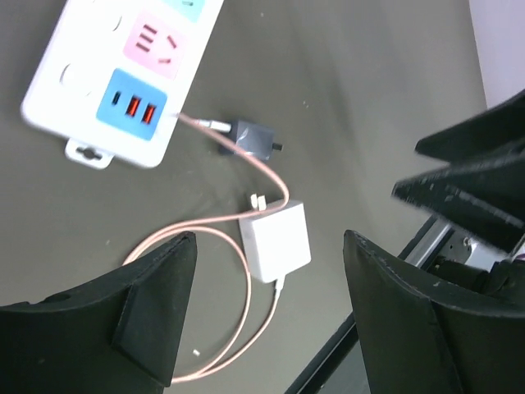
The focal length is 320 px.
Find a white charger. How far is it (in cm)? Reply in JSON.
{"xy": [276, 242], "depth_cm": 26.7}
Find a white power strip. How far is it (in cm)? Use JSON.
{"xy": [113, 78], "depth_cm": 18.6}
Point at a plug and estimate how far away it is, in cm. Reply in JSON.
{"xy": [254, 137], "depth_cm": 24.7}
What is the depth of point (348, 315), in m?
0.380
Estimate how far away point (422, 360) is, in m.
0.069
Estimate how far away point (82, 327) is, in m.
0.062
